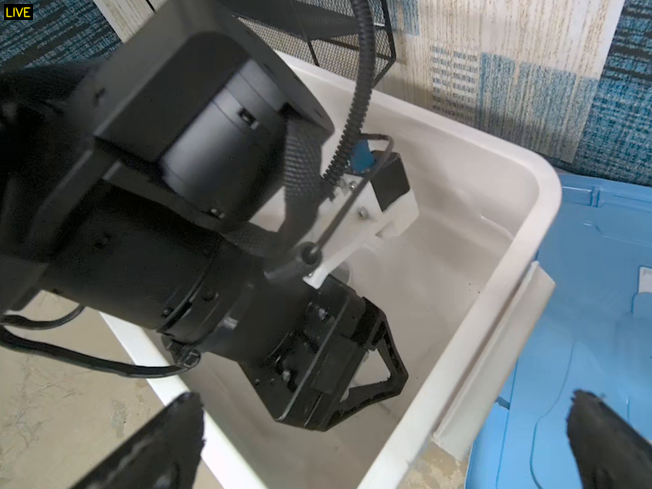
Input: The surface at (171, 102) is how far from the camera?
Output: about 12.4 centimetres
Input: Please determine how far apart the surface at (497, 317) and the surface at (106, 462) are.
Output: about 16.2 centimetres
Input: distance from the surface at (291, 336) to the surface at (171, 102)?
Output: about 12.0 centimetres
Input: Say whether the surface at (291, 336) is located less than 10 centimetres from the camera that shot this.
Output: no
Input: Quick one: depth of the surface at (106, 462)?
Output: about 8.2 centimetres
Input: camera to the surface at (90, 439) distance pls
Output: about 42.1 centimetres
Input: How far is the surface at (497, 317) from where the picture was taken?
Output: about 18.3 centimetres
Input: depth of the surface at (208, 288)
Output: about 17.4 centimetres
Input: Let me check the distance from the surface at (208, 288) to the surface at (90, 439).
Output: about 33.9 centimetres
